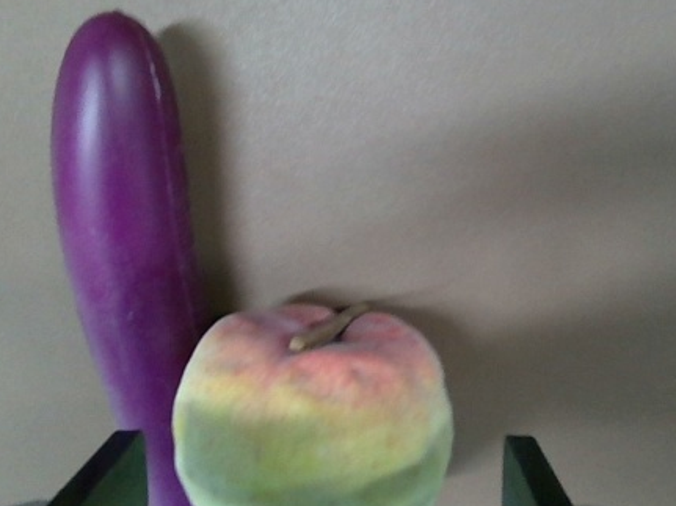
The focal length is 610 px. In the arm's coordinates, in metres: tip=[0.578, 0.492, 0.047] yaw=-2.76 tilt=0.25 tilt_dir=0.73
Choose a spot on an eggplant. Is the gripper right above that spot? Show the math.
Eggplant: at (119, 177)
Where the gripper would land: (329, 448)
Error right in the image ≈ -0.063 m
Error up in the image ≈ 0.072 m
Image right, in the arm's axes = (cos(yaw), sin(yaw)) = (cos(-2.76), sin(-2.76)) = (-0.928, -0.372)
Image up, in the arm's axes = (-sin(yaw), cos(yaw)) = (0.372, -0.928)
Move = error right × image right + error up × image up = -0.063 × (-0.928, -0.372) + 0.072 × (0.372, -0.928) = (0.085, -0.043) m
New position = tip + move = (0.578, 0.492) + (0.085, -0.043) = (0.663, 0.449) m
Length of the move = √(0.085² + (-0.043)²) = 0.095 m
Lined up (within 0.02 m)? 0.095 ≥ 0.02, so no
